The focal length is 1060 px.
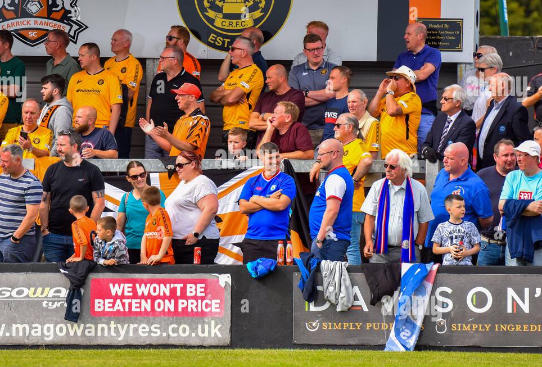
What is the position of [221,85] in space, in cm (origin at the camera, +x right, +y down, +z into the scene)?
(-68, -134, 1453)

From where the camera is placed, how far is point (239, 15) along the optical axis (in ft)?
50.6

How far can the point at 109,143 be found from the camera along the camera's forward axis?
44.4ft

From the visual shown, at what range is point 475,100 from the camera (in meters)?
14.5

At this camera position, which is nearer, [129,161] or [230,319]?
[230,319]

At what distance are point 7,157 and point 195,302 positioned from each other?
2.84m

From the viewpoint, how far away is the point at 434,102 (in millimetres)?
14161

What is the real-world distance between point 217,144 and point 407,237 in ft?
16.8

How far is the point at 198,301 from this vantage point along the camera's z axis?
10919 millimetres

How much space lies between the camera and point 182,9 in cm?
1545

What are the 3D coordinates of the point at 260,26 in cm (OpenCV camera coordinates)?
(-15, -228, 1542)

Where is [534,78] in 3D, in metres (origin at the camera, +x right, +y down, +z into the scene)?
(3.57, -1.43, 14.49)

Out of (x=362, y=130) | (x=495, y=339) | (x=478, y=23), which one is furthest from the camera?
(x=478, y=23)

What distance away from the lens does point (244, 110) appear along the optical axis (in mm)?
14046

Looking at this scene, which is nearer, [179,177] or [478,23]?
[179,177]

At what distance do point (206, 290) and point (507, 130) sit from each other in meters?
4.30

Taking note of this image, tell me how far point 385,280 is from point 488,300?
1045 millimetres

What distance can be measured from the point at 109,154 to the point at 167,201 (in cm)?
182

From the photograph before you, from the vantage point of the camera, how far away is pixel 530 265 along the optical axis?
10821 mm

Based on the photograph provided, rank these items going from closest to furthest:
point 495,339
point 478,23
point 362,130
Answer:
point 495,339, point 362,130, point 478,23

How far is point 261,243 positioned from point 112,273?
5.29 ft

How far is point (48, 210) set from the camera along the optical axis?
1199cm
